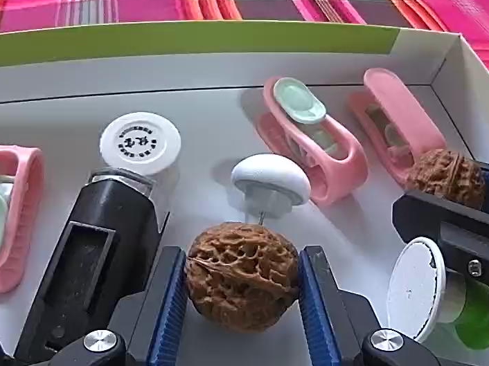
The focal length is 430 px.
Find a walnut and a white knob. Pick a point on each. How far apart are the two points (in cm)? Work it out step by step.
Walnut: at (239, 272), depth ≈ 10.3 cm
White knob: at (274, 184), depth ≈ 13.2 cm
Gap across the image ≈ 2.2 cm
Depth gap = 13.2 - 10.3 = 2.9 cm
Total distance = √(gap across the image² + depth gap²) = √(2.2² + 2.9²) = 3.6 cm
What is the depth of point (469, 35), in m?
0.255
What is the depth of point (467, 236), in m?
0.108
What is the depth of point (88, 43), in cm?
14.7
